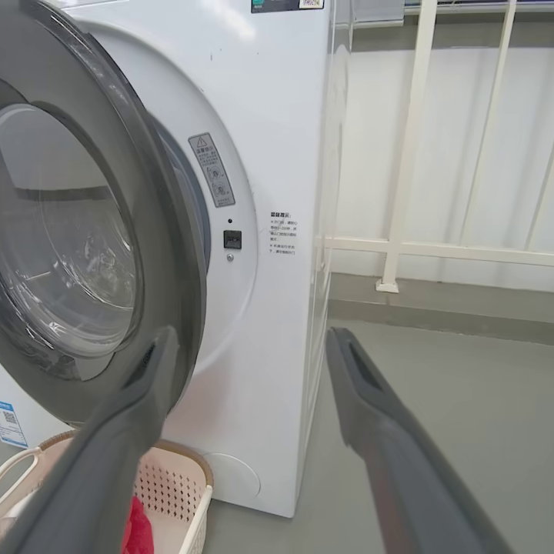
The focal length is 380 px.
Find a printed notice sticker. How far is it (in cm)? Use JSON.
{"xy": [282, 237], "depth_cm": 40.5}
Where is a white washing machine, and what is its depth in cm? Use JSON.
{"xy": [118, 125], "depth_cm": 28.3}
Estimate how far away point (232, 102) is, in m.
0.37
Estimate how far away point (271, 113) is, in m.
0.36
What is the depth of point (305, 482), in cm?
63.4
